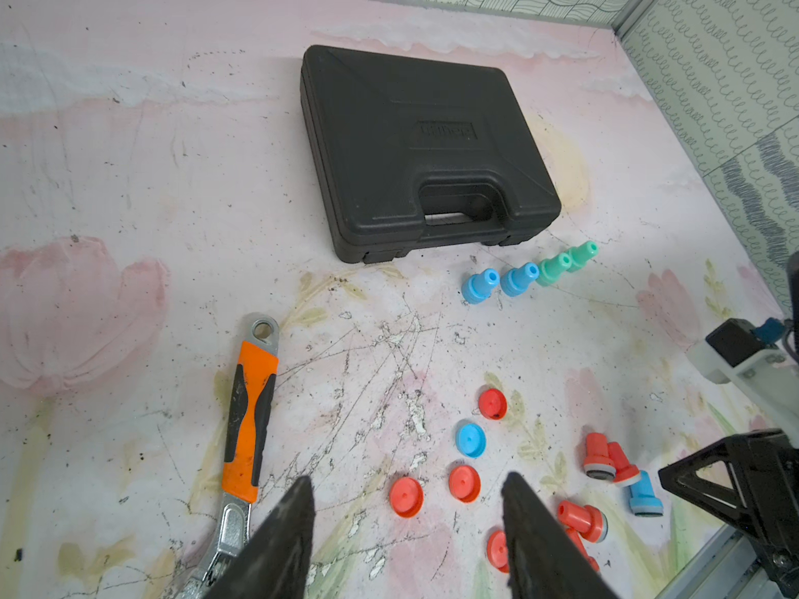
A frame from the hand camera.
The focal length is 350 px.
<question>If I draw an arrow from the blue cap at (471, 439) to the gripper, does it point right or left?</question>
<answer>Left.</answer>
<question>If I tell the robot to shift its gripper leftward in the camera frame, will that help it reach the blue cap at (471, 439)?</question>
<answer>No.</answer>
